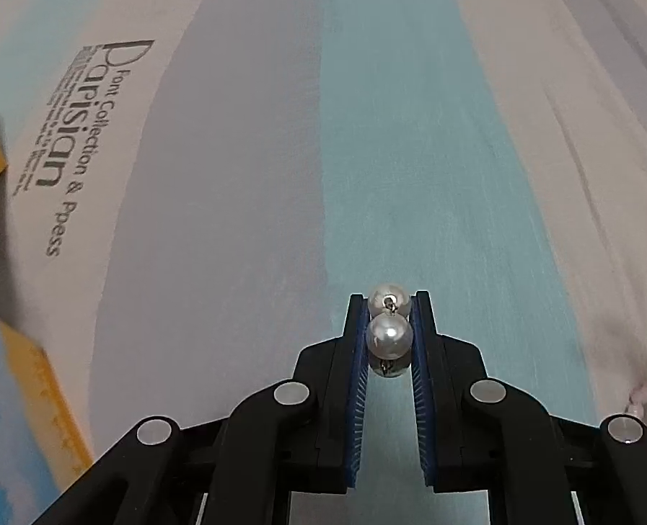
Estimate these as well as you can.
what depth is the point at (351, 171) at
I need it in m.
0.302 m
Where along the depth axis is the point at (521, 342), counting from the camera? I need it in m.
0.237 m
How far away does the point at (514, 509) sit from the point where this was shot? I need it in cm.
4.9 cm
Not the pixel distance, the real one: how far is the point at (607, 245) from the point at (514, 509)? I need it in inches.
10.8 in
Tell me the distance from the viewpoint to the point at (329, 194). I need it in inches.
11.6 in
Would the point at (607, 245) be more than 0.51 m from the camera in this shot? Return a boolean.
false
